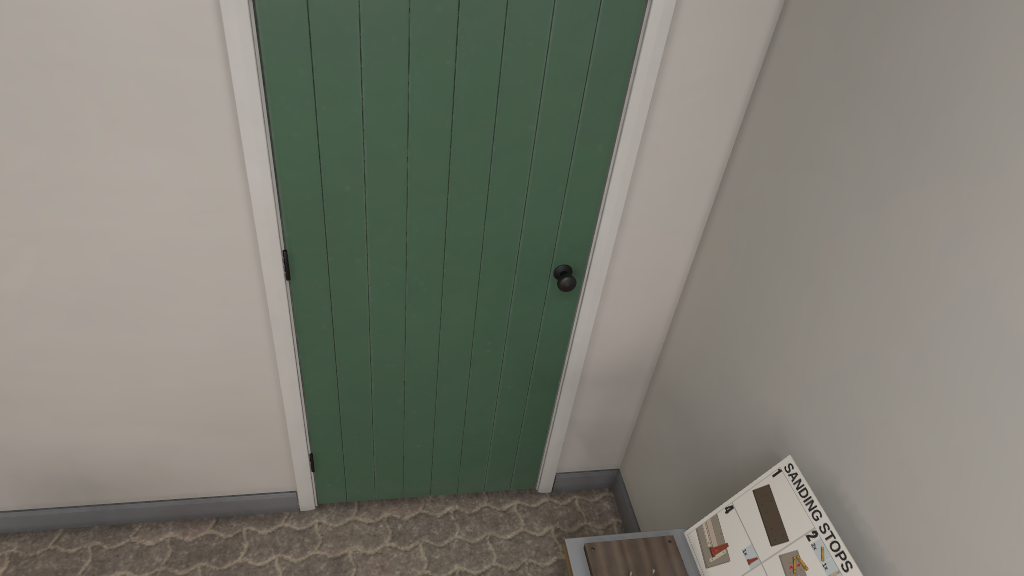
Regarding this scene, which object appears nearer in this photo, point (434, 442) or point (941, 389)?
point (941, 389)

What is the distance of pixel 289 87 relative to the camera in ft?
4.34

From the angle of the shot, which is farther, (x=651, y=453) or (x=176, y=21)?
(x=651, y=453)

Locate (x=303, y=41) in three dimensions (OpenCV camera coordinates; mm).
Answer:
(-416, -492, 1271)

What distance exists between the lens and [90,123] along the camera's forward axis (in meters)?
1.30

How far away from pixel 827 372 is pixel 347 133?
1.12 m

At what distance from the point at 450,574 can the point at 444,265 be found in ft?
3.56

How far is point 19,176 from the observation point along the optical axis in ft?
4.42

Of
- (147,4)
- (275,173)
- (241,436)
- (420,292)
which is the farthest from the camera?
(241,436)

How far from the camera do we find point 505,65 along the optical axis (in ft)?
4.48

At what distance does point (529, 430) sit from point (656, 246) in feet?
2.63

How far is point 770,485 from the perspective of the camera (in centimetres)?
127.7

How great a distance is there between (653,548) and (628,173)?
86.1 cm

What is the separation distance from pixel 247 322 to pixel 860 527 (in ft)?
4.84

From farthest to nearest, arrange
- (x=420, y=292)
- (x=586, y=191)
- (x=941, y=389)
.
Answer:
(x=420, y=292) > (x=586, y=191) > (x=941, y=389)

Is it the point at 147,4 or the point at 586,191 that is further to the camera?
the point at 586,191

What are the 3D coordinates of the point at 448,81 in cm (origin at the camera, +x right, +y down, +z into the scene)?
(-13.6, -44.4, 136.8)

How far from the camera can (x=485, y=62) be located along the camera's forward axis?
1.35 meters

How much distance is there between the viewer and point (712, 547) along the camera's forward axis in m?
1.33

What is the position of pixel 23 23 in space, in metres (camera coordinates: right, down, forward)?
(-0.900, -0.487, 1.172)

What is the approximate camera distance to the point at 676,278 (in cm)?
182.8

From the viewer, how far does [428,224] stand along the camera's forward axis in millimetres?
1584

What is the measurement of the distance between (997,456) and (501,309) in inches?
45.72
